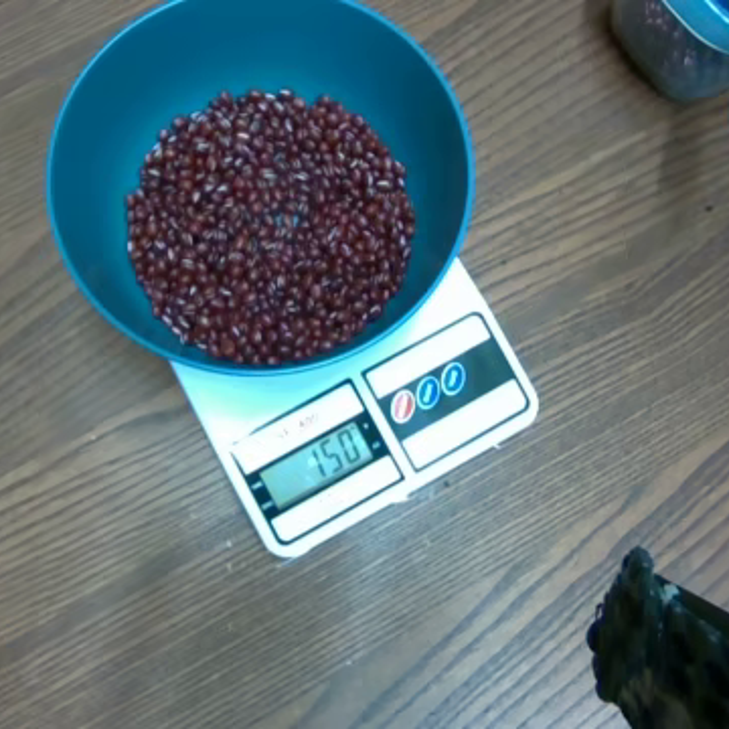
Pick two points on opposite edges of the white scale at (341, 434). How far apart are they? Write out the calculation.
Physical span ≈ 15.3 cm
Edge pixels: (223, 467), (497, 326)
Span in the image = sqrt((497 - 223)^2 + (467 - 326)^2) = 308 px
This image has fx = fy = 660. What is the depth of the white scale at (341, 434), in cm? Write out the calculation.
Depth = focal length * physical span / span in the image = 660 * 15.3 / 308 = 32.8 cm
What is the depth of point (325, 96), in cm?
31.7
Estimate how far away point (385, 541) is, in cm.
32.7
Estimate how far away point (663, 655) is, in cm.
8.3
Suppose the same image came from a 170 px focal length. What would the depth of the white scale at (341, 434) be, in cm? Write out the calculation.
Depth = focal length * physical span / span in the image = 170 * 15.3 / 308 = 8.4 cm
